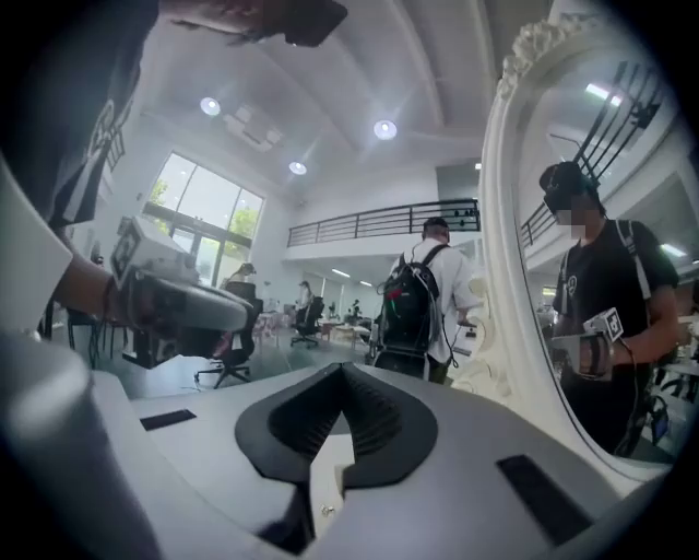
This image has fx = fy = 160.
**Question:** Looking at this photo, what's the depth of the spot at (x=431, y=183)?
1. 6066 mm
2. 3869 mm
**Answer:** 2

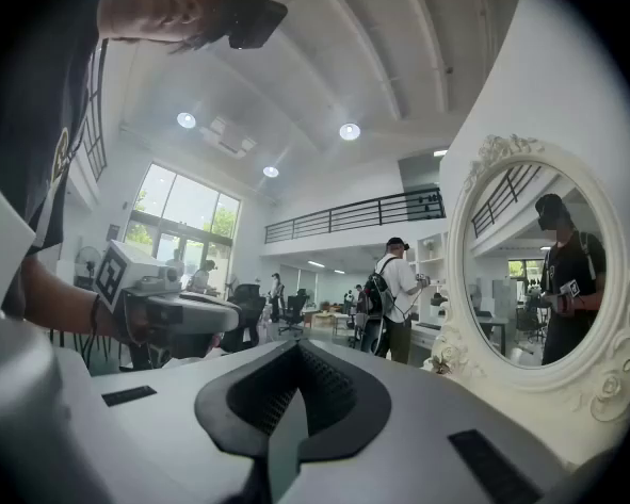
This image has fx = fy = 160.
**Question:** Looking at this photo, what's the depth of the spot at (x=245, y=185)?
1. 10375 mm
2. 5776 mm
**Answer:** 2

